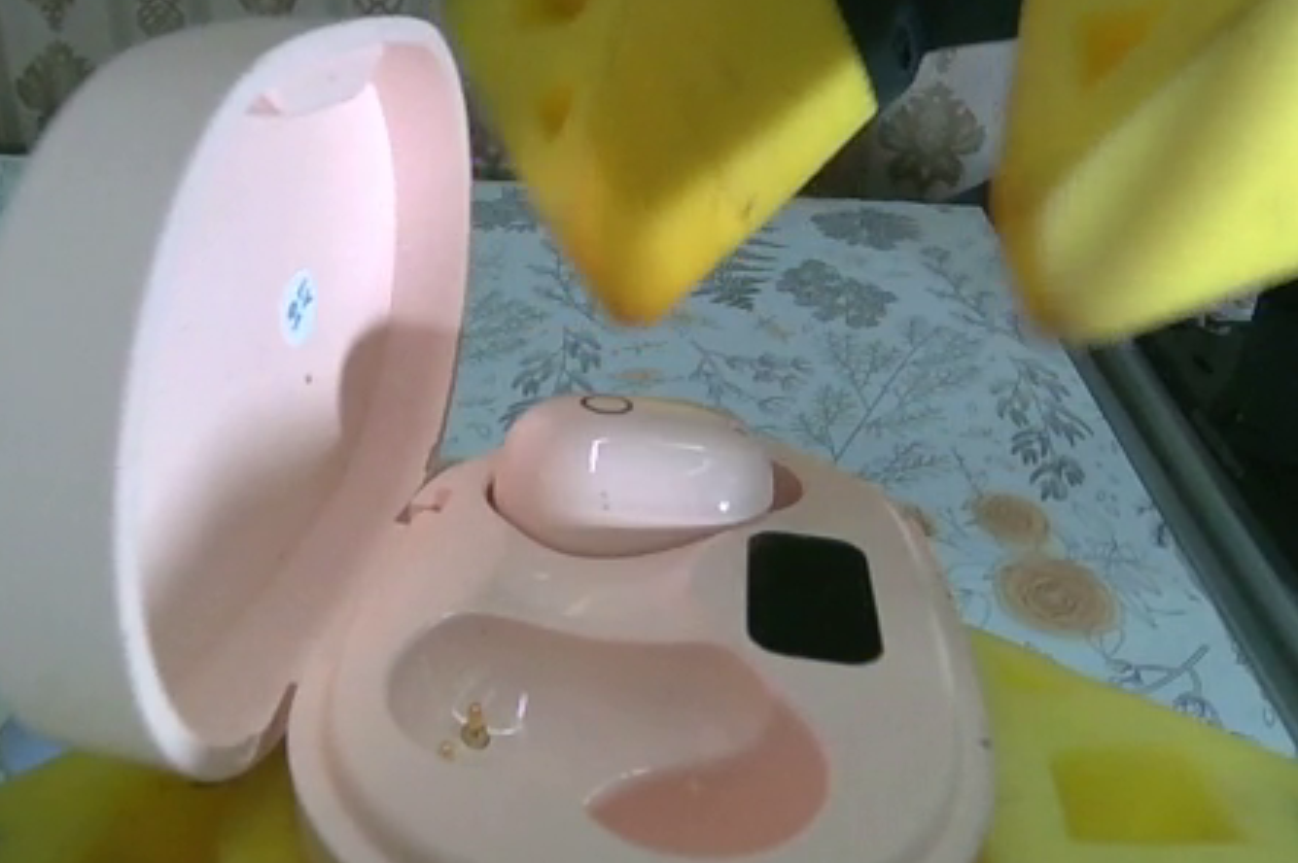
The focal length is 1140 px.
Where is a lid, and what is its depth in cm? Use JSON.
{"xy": [208, 354], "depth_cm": 6.4}
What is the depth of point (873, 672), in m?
0.07
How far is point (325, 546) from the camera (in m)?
0.08
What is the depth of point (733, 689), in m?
0.07
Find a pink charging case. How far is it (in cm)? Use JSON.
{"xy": [701, 759], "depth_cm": 6.3}
